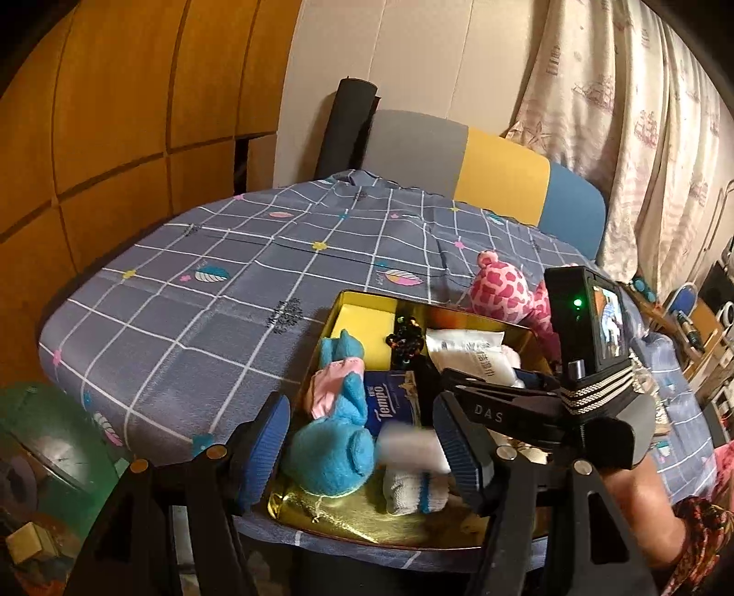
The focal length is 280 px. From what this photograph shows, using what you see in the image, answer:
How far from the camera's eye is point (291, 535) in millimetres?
183

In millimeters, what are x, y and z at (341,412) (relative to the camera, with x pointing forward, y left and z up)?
(201, 14, -68)

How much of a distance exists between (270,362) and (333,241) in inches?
13.08

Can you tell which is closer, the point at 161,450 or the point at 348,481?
the point at 348,481

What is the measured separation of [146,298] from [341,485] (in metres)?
0.392

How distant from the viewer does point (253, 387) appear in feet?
0.907

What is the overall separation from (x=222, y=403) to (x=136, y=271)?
345 millimetres

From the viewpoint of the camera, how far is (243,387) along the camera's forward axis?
273 millimetres

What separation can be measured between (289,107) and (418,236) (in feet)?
3.544

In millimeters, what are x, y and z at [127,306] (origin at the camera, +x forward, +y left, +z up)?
(322, 355, 22)

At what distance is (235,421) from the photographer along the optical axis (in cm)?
24.0

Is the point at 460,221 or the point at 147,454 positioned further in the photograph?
the point at 460,221

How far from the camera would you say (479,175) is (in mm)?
916

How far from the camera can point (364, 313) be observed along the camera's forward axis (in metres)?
0.354

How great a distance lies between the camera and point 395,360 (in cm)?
30.2

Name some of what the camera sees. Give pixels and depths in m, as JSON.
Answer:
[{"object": "blue plush", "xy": [330, 453], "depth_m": 0.170}, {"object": "gold tin", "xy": [348, 527], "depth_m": 0.183}, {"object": "Tempo tissue pack", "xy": [392, 404], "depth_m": 0.247}, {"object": "table", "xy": [183, 284], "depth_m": 0.384}]

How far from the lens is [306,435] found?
0.185m

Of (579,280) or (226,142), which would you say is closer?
(579,280)
